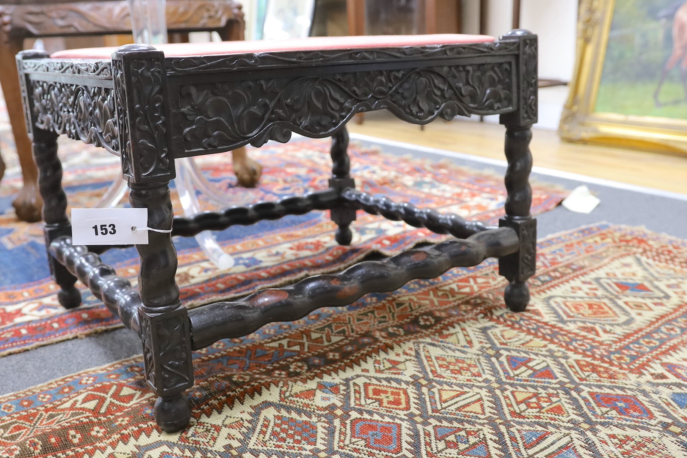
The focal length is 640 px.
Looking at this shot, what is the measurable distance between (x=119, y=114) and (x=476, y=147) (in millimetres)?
3085

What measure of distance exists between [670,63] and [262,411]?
327cm

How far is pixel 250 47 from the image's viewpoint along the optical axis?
4.15 ft

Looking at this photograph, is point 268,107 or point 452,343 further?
point 452,343

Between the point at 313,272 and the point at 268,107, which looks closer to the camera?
the point at 268,107

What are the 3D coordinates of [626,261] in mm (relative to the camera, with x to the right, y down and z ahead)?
(846, 98, 1923)

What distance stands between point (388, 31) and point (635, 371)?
3976mm

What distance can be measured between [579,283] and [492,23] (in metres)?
3.50

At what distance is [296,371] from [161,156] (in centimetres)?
55

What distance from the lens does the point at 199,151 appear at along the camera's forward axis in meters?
1.11

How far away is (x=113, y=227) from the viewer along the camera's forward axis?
3.71 ft

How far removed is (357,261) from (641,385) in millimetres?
978

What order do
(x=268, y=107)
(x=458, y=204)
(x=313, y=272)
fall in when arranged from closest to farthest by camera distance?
(x=268, y=107) < (x=313, y=272) < (x=458, y=204)

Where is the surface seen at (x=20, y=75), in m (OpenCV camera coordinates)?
(-0.80, -0.38, 1.59)

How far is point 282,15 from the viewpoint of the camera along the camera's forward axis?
5527 millimetres

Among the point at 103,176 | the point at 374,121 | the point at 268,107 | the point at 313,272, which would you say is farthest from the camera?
the point at 374,121

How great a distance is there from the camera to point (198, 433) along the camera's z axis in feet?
3.81

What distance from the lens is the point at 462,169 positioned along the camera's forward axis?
10.7ft

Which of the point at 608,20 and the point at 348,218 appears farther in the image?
the point at 608,20

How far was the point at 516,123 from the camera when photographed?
5.12 feet

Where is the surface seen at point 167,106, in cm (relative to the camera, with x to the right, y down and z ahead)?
(-29, -20, 106)

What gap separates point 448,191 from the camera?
287 cm

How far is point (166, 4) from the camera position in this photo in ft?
8.89
